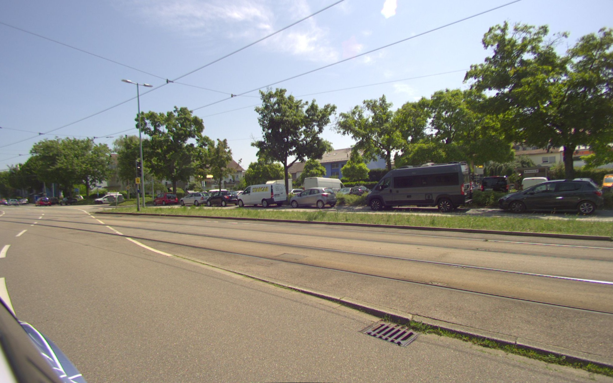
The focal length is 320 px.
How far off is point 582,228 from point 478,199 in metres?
10.8

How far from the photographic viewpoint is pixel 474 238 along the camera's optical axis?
8.44 m

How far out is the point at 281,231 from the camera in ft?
37.6

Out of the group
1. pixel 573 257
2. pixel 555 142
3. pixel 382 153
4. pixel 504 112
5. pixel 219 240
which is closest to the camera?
pixel 573 257

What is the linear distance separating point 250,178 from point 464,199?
49.8 metres

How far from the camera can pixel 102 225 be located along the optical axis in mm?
16352

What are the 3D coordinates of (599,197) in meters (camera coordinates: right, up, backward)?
(12.49, -0.30, -13.36)

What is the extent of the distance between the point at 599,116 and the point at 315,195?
1588 centimetres

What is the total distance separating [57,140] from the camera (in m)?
75.2

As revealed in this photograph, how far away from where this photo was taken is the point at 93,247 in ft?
30.7

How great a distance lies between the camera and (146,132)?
39.6 m

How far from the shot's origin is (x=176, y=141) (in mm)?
40905

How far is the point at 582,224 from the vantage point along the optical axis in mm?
8611

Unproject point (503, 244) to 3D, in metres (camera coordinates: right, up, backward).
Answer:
(4.67, -1.23, -7.37)

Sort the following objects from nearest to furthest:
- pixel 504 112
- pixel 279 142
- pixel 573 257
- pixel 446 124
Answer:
1. pixel 573 257
2. pixel 504 112
3. pixel 279 142
4. pixel 446 124

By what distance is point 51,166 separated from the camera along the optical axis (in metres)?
64.6

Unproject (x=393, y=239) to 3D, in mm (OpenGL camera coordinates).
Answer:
(2501, -1305, -8713)

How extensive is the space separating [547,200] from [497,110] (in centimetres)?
548

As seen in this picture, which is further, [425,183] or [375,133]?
[375,133]

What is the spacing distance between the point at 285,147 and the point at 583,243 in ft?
72.5

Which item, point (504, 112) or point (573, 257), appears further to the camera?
point (504, 112)

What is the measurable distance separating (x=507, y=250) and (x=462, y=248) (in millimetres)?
867

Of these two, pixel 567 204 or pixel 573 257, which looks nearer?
pixel 573 257
